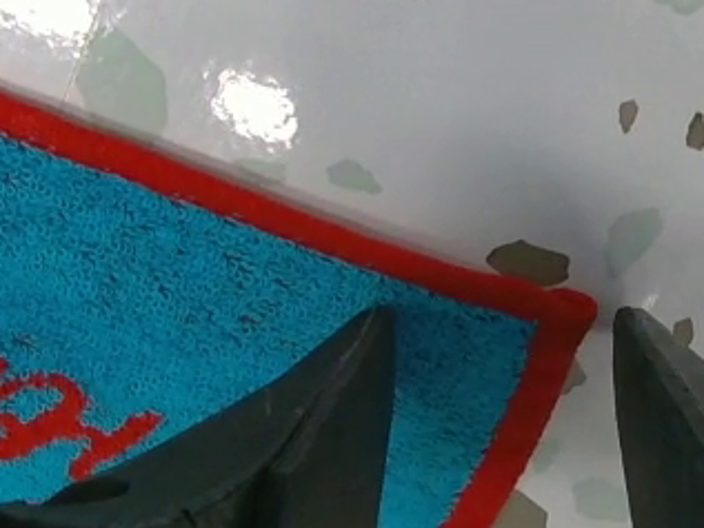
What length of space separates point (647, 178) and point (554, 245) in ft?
0.063

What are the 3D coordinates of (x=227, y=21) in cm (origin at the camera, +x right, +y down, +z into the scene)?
(-1.8, -3.6, 13.2)

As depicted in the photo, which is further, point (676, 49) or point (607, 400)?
point (607, 400)

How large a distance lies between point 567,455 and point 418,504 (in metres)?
0.030

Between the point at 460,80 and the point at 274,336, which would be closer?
the point at 460,80

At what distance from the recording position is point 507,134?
135 millimetres

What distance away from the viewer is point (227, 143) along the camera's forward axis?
14.1 centimetres

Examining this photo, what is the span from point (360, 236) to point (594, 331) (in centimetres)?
4.5

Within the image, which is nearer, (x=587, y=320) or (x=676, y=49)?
(x=676, y=49)

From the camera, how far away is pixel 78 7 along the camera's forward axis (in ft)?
0.437

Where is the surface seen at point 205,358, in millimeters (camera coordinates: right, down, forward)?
(-25, 16, 159)

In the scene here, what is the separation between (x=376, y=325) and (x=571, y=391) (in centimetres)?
4.5

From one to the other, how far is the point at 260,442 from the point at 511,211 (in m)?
0.068

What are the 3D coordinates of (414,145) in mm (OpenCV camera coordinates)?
(10, -19, 138)

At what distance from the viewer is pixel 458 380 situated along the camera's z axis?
156 mm

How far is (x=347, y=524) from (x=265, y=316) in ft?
0.171

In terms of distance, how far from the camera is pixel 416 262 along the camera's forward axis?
0.146 metres

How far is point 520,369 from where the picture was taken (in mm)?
153

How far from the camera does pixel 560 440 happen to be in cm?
16.3

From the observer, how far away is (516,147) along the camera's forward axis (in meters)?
0.136

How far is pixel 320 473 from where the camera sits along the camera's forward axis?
94mm
